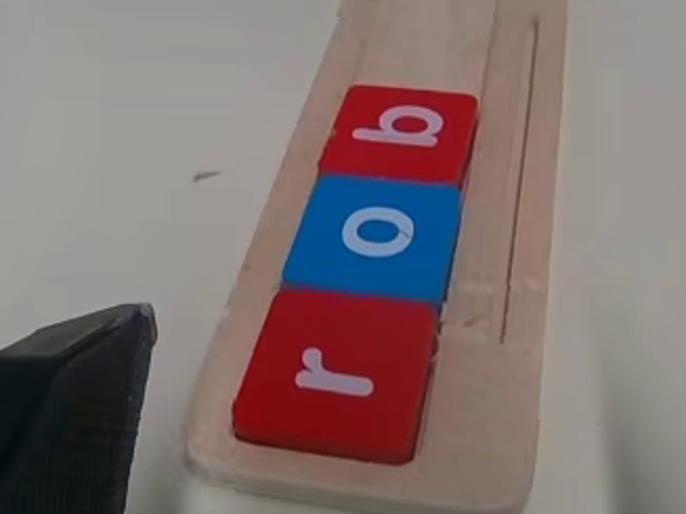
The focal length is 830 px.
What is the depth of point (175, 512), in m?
0.136
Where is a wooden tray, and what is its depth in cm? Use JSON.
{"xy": [441, 22], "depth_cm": 21.6}
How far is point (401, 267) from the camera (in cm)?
15.4
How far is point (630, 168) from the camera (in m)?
0.182
